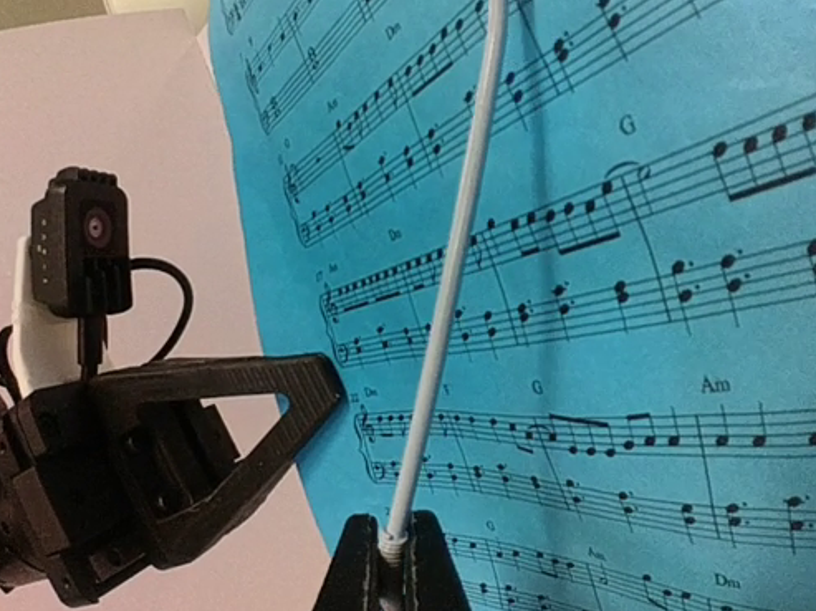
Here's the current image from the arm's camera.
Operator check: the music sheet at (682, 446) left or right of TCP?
right
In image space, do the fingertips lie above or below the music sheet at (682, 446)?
below
